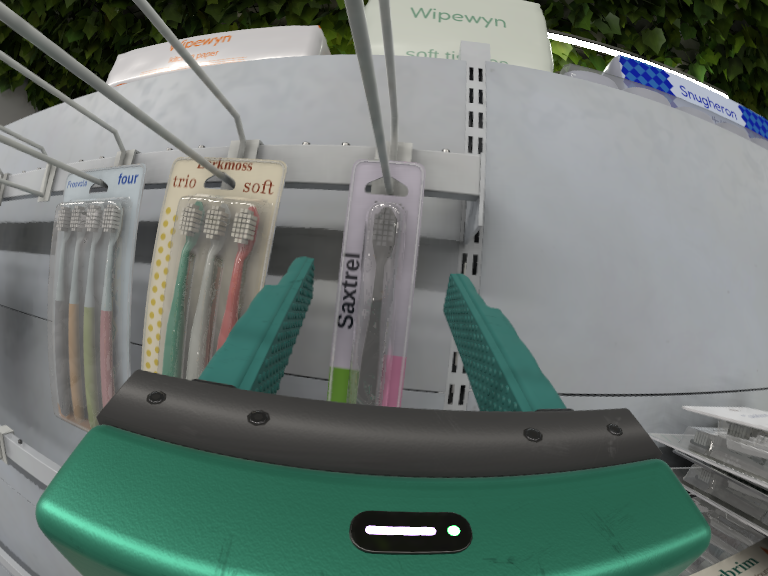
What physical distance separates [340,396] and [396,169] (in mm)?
138

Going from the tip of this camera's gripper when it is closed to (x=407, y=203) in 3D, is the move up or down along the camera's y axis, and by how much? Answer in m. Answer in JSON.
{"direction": "up", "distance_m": 0.047}

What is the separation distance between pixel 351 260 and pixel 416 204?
0.050 m

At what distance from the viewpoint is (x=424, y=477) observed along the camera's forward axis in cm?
6.1

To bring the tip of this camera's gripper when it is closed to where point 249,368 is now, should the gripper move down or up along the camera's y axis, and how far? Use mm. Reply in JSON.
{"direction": "down", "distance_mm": 25}

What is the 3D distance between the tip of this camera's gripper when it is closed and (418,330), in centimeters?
9.7

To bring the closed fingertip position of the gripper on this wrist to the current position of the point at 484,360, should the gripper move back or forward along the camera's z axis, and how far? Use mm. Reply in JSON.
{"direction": "back", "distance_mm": 74}

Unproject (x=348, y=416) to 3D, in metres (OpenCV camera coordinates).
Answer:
(-0.007, 0.027, 0.073)

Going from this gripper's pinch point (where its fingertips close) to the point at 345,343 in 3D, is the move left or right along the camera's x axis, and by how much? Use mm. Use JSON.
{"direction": "left", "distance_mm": 20}

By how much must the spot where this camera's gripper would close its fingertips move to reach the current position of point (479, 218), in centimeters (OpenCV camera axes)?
(6.4, -4.3, 2.2)

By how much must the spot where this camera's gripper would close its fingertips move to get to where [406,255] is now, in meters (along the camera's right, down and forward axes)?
(0.015, -0.017, 0.001)

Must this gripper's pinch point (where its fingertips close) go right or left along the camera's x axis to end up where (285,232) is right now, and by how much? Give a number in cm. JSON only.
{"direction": "left", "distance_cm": 8.3}

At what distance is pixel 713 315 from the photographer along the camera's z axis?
0.892 ft

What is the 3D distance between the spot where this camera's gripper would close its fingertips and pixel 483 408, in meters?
0.100

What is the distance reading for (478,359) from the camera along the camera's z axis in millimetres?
140

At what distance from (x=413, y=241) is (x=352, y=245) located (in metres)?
0.035

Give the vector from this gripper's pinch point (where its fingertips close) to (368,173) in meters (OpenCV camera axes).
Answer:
(-0.007, -0.066, 0.004)

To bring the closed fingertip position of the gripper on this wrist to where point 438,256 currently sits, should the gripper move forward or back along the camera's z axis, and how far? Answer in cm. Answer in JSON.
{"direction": "forward", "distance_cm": 8.8}

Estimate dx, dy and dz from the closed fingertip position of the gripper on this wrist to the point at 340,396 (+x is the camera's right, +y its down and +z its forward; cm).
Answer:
(-2.4, 6.6, 0.3)

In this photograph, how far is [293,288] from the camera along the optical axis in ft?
0.521
